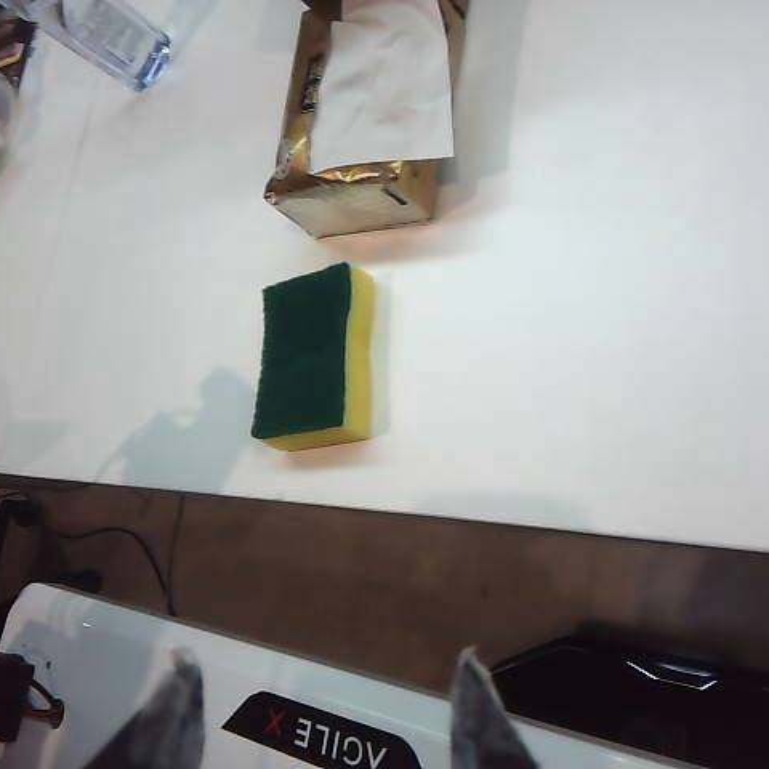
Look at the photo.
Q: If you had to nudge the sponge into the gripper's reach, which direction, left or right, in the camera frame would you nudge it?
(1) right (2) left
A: 1
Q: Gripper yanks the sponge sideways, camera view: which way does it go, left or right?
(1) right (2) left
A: 1
